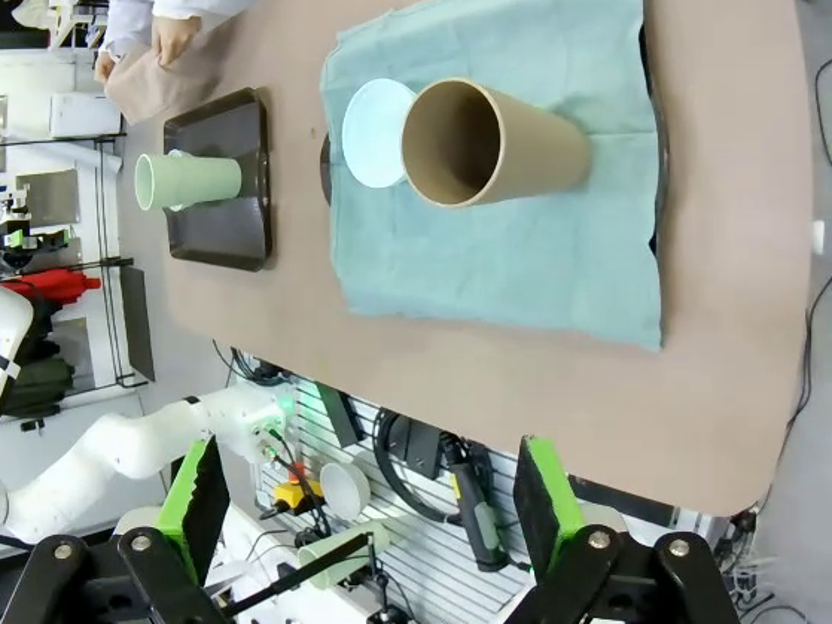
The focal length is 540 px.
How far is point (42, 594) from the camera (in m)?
0.070
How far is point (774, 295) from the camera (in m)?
0.325
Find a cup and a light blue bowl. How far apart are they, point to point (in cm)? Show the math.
Cup: pixel (480, 146), depth ≈ 42.6 cm
Light blue bowl: pixel (377, 112), depth ≈ 53.8 cm
Gap in the image plane ≈ 10.6 cm
Depth gap = 53.8 − 42.6 = 11.2 cm
Straight-line distance = √(gap in the image plane² + depth gap²) = √(10.6² + 11.2²) = 15.4 cm
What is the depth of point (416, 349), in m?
0.626
